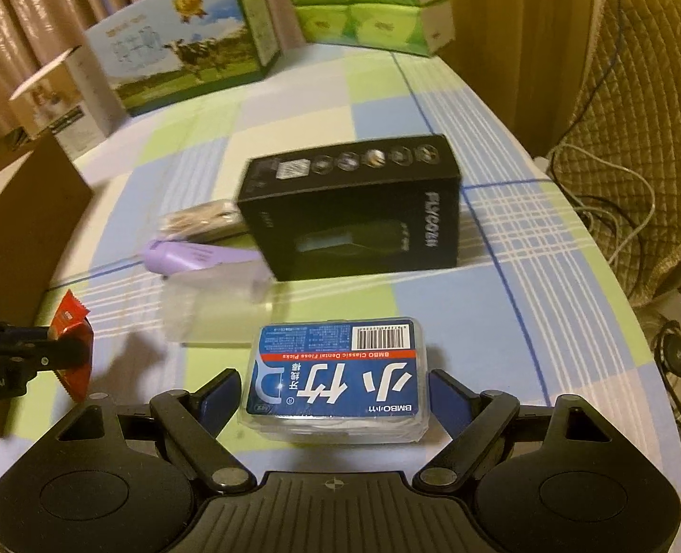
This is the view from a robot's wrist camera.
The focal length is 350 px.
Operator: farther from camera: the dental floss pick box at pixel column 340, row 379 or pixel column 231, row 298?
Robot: Pixel column 231, row 298
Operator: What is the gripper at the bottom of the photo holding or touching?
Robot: A small clear case with a blue label
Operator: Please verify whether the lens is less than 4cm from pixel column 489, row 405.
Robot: No
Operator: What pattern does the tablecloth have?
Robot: The tablecloth has a plaid pattern of pale blue, green and white patches with darker blue lines.
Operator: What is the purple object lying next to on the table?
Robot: The purple object is lying next to a black box, near a translucent plastic cup-like piece.
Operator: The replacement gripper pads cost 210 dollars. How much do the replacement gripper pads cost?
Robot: 210 dollars
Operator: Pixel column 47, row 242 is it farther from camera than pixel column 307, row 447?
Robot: Yes
